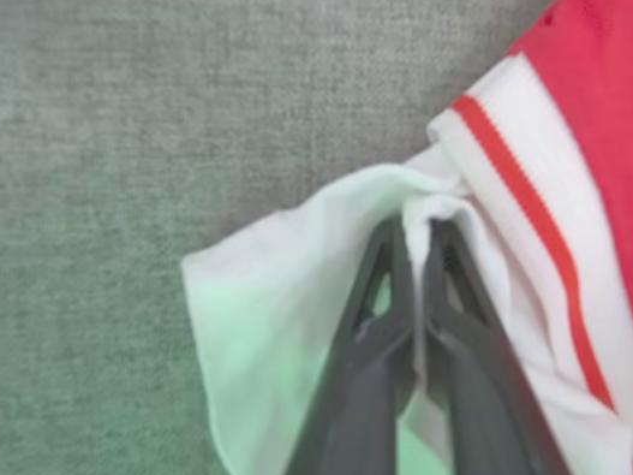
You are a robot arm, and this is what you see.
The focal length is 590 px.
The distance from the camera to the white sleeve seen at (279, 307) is 10.0cm.
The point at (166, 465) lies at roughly 11.3cm from the camera.
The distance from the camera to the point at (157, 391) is 11.0cm.
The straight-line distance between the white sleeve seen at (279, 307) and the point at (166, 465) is 3.6cm.
